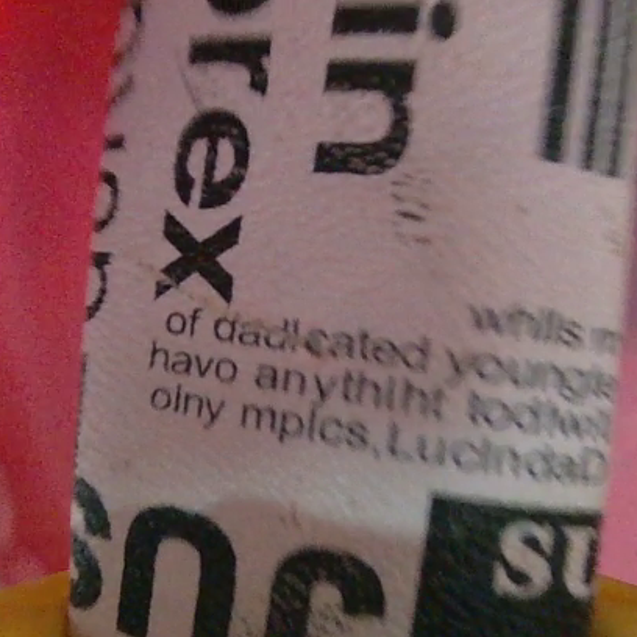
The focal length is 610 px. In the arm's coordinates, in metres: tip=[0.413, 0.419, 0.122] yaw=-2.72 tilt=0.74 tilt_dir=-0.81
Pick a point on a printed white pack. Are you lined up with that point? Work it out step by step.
Printed white pack: at (352, 387)
Going straight down, the gripper lands at: (328, 596)
Error right in the image ≈ 0.014 m
Error up in the image ≈ 0.024 m
Image right, in the arm's axes = (cos(yaw), sin(yaw)) = (cos(-2.72), sin(-2.72)) = (-0.912, -0.409)
Image up, in the arm's axes = (-sin(yaw), cos(yaw)) = (0.409, -0.912)
Move = error right * image right + error up * image up = 0.014 * (-0.912, -0.409) + 0.024 * (0.409, -0.912) = (-0.003, -0.028) m
Target = tip + move = (0.413, 0.419) + (-0.003, -0.028) = (0.410, 0.391) m
Length of the move = sqrt((-0.003)^2 + (-0.028)^2) = 0.028 m
Lined up (within 0.02 m)? 0.028 >= 0.02, so no
